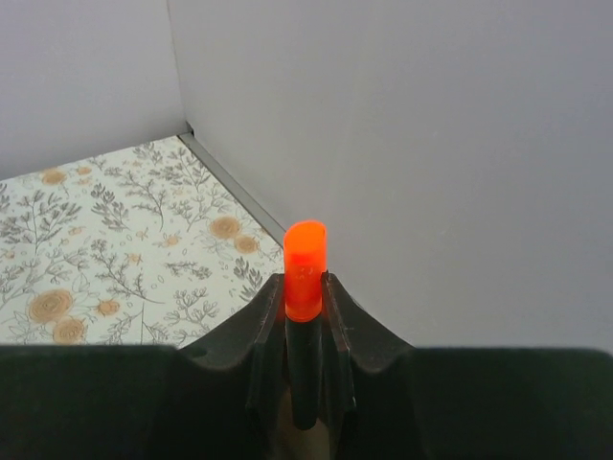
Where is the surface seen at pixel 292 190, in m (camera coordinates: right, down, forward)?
(-0.018, -0.054, 0.466)

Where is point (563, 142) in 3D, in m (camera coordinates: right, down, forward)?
(0.154, -0.055, 0.224)

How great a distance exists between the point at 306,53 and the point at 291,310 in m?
0.30

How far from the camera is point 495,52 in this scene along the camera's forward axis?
23.4 cm

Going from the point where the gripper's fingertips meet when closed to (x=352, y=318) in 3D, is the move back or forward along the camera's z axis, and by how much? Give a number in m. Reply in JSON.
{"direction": "back", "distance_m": 0.053}

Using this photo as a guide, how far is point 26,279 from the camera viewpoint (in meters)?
0.39

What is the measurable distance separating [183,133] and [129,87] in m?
0.12

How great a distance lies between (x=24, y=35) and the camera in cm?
46.4

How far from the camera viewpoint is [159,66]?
585 mm

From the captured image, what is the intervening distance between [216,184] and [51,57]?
0.885ft

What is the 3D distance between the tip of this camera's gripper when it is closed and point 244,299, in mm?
269

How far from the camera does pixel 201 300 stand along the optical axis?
15.67 inches

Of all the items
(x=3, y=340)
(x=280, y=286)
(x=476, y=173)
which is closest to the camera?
(x=280, y=286)

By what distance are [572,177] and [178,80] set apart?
582mm

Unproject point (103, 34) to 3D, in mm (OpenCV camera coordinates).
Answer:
(-280, -276, 514)

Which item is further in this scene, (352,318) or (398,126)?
(398,126)

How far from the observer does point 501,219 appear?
0.27 m

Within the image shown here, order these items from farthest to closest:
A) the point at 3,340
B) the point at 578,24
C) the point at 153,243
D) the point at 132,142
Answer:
the point at 132,142 > the point at 153,243 > the point at 3,340 > the point at 578,24

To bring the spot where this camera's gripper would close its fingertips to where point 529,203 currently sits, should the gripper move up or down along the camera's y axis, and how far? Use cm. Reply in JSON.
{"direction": "up", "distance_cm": 4.0}

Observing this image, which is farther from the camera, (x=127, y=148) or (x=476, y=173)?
(x=127, y=148)

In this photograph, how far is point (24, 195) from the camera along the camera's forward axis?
0.48m

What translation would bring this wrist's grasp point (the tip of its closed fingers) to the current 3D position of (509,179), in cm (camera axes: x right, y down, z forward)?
(14.1, -5.7, 10.9)

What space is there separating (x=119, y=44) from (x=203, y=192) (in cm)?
24.6

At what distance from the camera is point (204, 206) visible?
1.651 feet

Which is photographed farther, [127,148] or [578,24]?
[127,148]

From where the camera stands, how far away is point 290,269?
0.14 m

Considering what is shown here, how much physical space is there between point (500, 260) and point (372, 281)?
148mm
